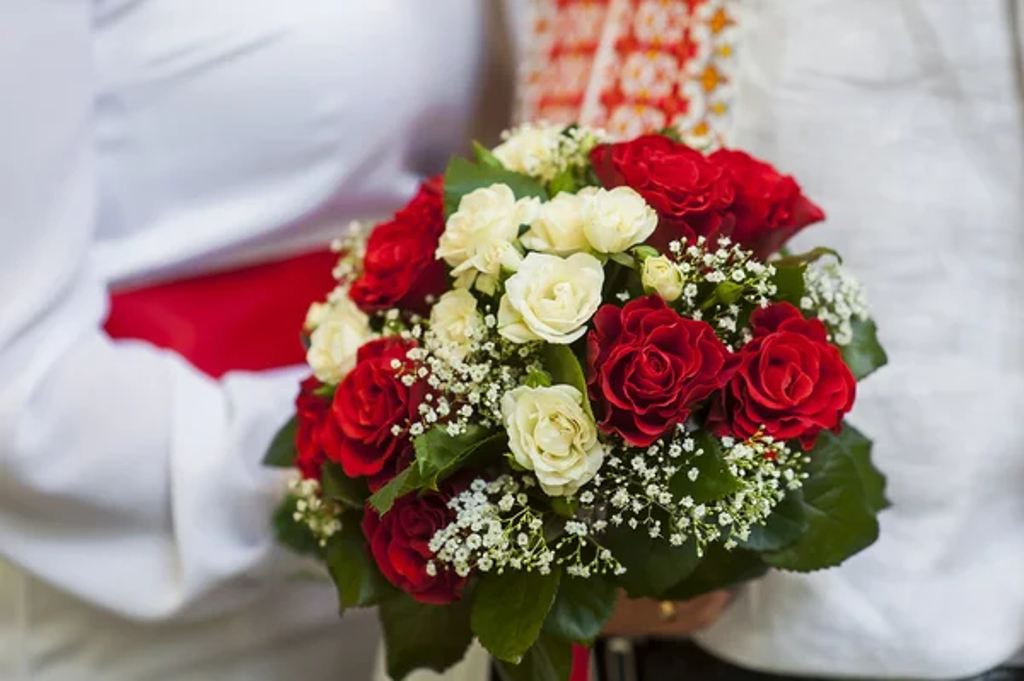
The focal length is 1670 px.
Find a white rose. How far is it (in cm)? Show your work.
Pixel: (552, 437)
Edges: (521, 388), (582, 483)
Apparent span = √((582 - 521)² + (483 - 388)²) = 113 px
Actual span ≈ 4.5 cm
Distance from the camera = focal length · actual span / apparent span = 1670 · 4.5 / 113 = 66.5 cm
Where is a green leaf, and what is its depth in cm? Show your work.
Pixel: (832, 509)
Edges: (816, 569), (850, 432)
Apparent span = √((850 - 816)² + (569 - 432)²) = 141 px
Actual span ≈ 6.3 cm
Distance from the camera = focal length · actual span / apparent span = 1670 · 6.3 / 141 = 74.6 cm
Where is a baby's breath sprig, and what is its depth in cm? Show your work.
Pixel: (688, 516)
Edges: (581, 497), (801, 478)
Apparent span = √((801 - 581)² + (497 - 478)²) = 221 px
Actual span ≈ 9.1 cm
Distance from the camera = focal length · actual span / apparent span = 1670 · 9.1 / 221 = 68.8 cm
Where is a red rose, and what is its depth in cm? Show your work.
Pixel: (651, 367)
Edges: (598, 415), (707, 323)
Apparent span = √((707 - 598)² + (415 - 323)²) = 143 px
Actual span ≈ 5.7 cm
Distance from the camera = focal length · actual span / apparent span = 1670 · 5.7 / 143 = 66.6 cm
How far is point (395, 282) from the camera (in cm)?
75.7
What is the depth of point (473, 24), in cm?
104.0
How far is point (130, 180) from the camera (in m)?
0.949
